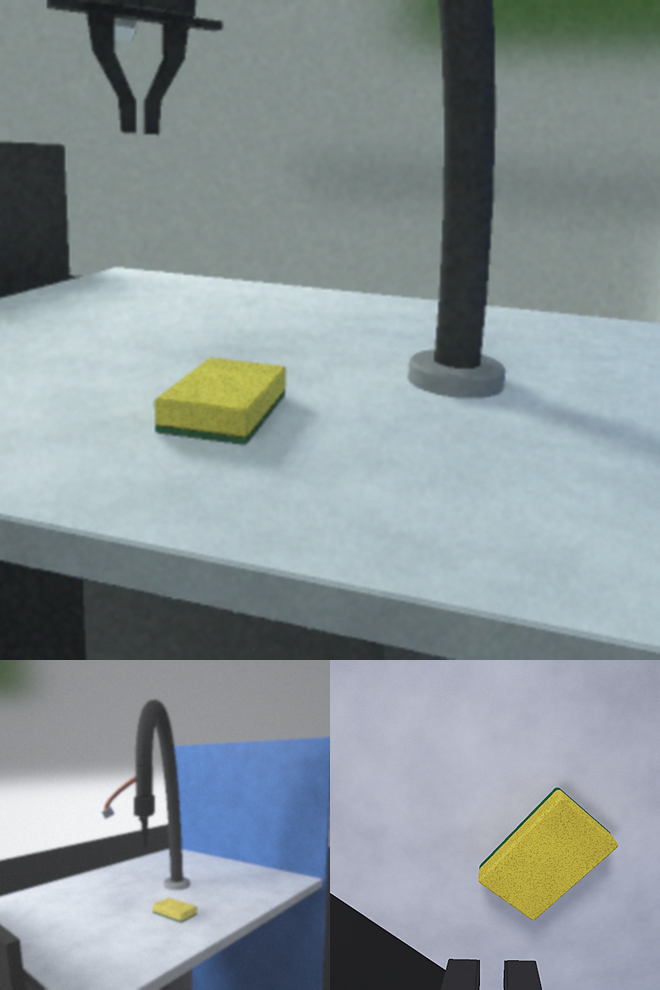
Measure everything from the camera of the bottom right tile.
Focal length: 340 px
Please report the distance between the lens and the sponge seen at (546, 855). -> Roughly 0.30 m
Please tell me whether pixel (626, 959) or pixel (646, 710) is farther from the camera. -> Pixel (626, 959)
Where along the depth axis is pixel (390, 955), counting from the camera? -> Roughly 1.59 m
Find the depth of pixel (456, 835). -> Roughly 0.32 m
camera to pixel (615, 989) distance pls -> Roughly 0.40 m
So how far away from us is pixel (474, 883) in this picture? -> Roughly 0.34 m
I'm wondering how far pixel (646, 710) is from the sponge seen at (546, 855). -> Roughly 0.14 m
